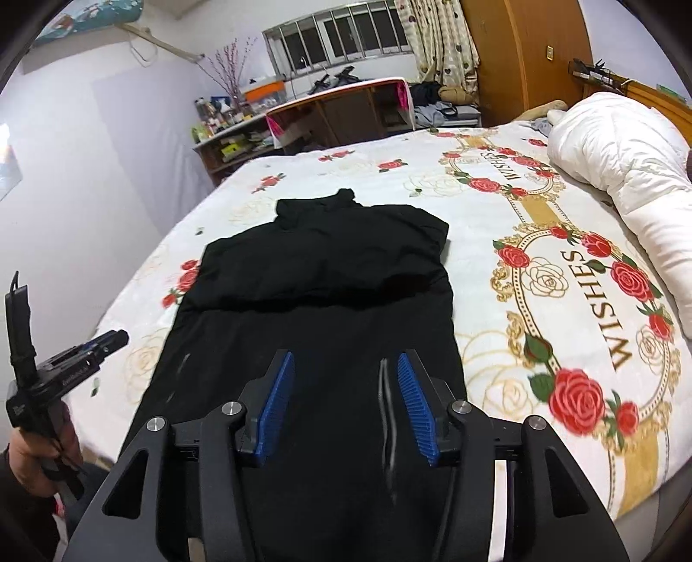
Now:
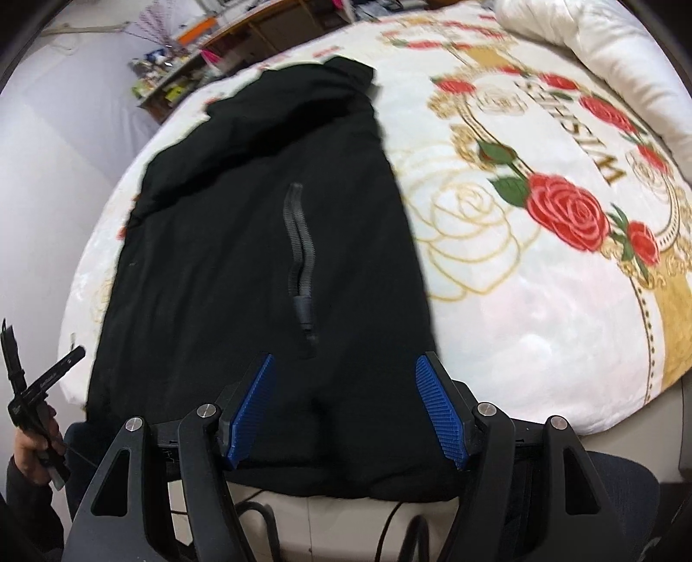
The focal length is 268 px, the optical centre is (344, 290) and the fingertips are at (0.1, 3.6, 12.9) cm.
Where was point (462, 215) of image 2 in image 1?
[503, 410]
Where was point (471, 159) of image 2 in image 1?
[518, 354]
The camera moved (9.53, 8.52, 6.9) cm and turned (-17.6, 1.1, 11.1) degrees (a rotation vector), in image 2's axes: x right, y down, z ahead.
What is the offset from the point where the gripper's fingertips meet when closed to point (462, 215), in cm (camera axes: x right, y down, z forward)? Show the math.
Match in image 1: (503, 410)
Lens distortion: too large to triangulate
Depth ~ 20.9 cm
Right of the camera ~ 10.3 cm
Down from the camera ~ -6.4 cm
Offset = (right, down, depth) - fingertips = (10.3, -6.4, 20.9) - (0.1, 3.6, 12.9) = (10.2, -10.0, 8.0) cm
Between the fingers? no
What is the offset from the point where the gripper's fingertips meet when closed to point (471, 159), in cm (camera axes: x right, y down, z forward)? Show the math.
Match in image 1: (518, 354)
Lens distortion: too large to triangulate
Depth ~ 23.2 cm
Right of the camera ~ 13.3 cm
Down from the camera ~ -13.6 cm
Offset = (right, down, depth) - fingertips = (13.3, -13.6, 23.2) - (0.1, 3.6, 12.9) = (13.2, -17.2, 10.3) cm
Between the fingers? no
